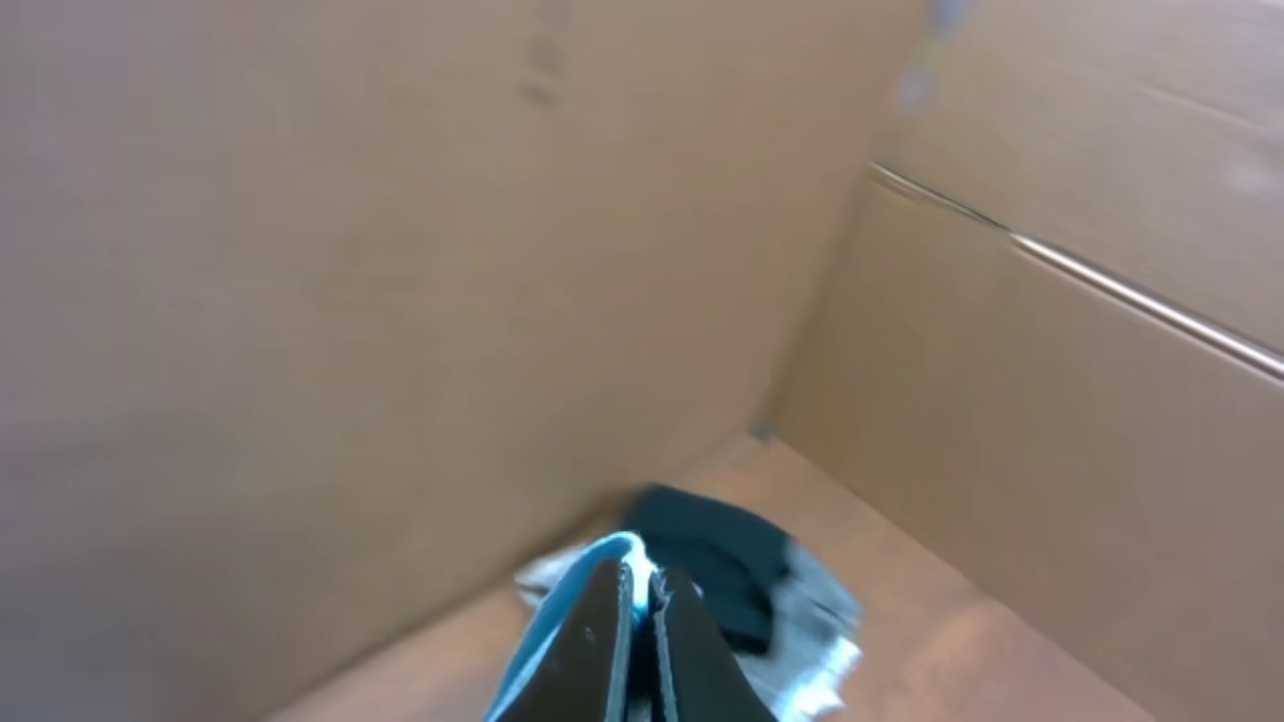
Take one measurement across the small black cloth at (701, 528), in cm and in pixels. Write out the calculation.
True span ≈ 18.6 cm
Edges: (662, 485), (771, 605)
Apparent span = √((771 - 662)² + (605 - 485)²) = 162 px
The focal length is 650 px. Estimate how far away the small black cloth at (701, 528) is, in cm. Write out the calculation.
Distance from the camera = focal length × true span / apparent span = 650 × 18.6 / 162 = 74.6 cm
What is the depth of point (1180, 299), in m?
0.714
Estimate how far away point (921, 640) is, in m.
0.839
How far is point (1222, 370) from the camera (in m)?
0.706
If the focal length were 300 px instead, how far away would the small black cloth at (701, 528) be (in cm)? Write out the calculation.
Distance from the camera = focal length × true span / apparent span = 300 × 18.6 / 162 = 34.4 cm
